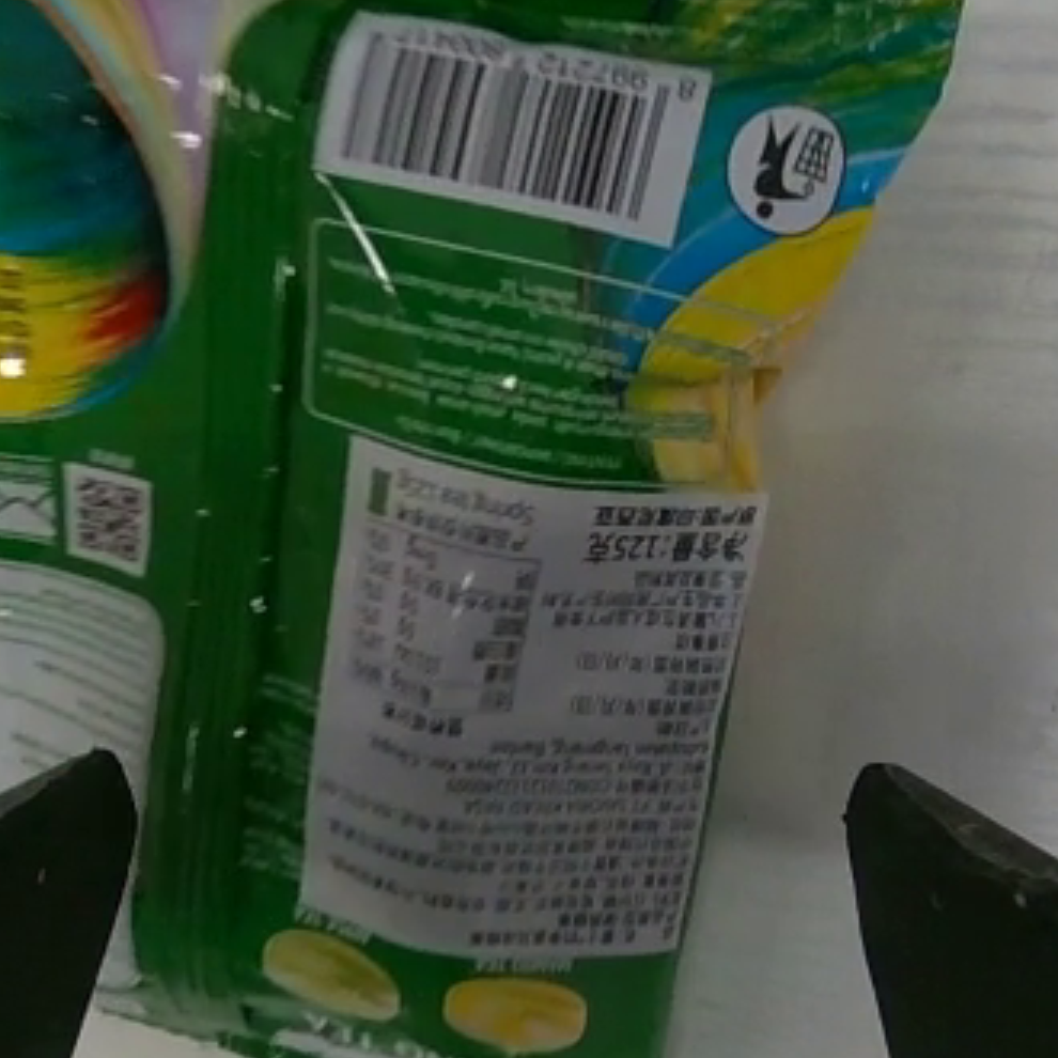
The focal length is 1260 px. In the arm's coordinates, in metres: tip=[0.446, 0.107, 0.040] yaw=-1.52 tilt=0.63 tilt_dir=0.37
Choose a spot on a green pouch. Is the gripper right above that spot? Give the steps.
Green pouch: pixel (328, 274)
Spot straight below the gripper: (486, 793)
Error right in the image: about -0.015 m
Error up in the image: about 0.059 m
Image right, in the arm's axes = (cos(yaw), sin(yaw)) = (cos(-1.52), sin(-1.52)) = (0.051, -0.999)
Image up, in the arm's axes = (-sin(yaw), cos(yaw)) = (0.999, 0.051)
Move = error right * image right + error up * image up = -0.015 * (0.051, -0.999) + 0.059 * (0.999, 0.051) = (0.058, 0.018) m
Target = tip + move = (0.446, 0.107) + (0.058, 0.018) = (0.504, 0.125) m
Distance to move = sqrt(0.058^2 + 0.018^2) = 0.061 m
Lined up (within 0.02 m)? 0.061 >= 0.02, so no
